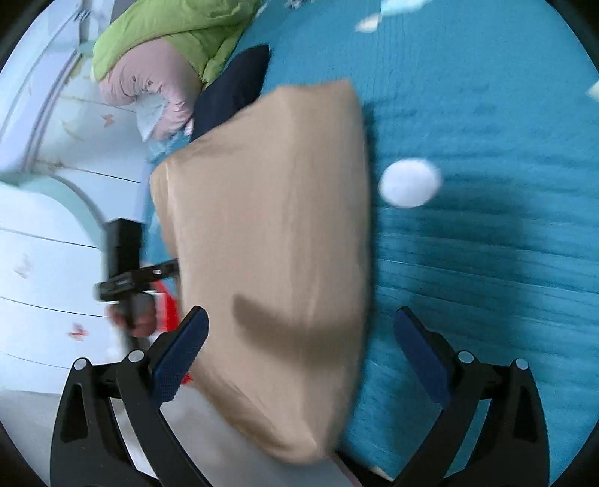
<question>Point to a blue bedspread, then give the depth in inches.</question>
<answer>(467,262), 4.1 inches</answer>
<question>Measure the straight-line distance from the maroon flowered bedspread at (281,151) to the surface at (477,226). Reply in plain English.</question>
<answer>The camera can't see the maroon flowered bedspread from here.</answer>
<question>Taking depth into account, what's the distance between the surface at (370,172) and the surface at (137,344)? Reply in plain English.</question>
<answer>The surface at (370,172) and the surface at (137,344) are 10.6 inches apart.</answer>
<question>Between the surface at (373,166) and the surface at (427,221), which is further from where the shot was taken? Reply in plain English.</question>
<answer>Checking the surface at (427,221) against the surface at (373,166), the farther from the camera turns out to be the surface at (373,166).</answer>
